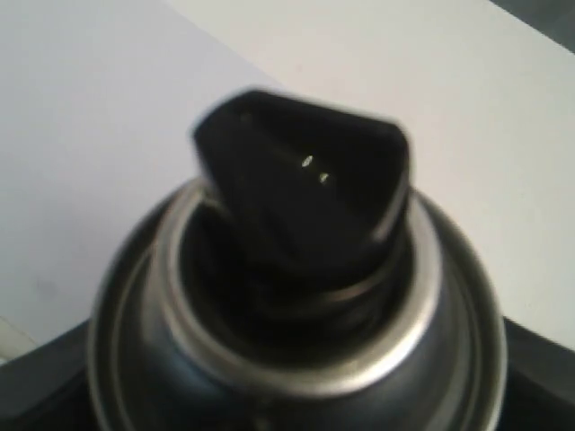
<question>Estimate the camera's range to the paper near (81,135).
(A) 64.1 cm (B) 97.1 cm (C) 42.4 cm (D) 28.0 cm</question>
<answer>(D)</answer>
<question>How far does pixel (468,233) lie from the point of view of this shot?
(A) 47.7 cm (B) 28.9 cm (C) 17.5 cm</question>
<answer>(B)</answer>
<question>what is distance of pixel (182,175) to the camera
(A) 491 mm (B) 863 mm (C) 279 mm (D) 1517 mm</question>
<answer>(C)</answer>
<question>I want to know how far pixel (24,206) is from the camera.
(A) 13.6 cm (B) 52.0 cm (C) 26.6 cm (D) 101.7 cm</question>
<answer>(C)</answer>
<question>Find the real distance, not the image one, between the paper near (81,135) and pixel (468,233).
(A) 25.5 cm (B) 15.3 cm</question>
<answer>(A)</answer>
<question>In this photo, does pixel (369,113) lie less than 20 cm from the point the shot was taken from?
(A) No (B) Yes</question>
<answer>(A)</answer>
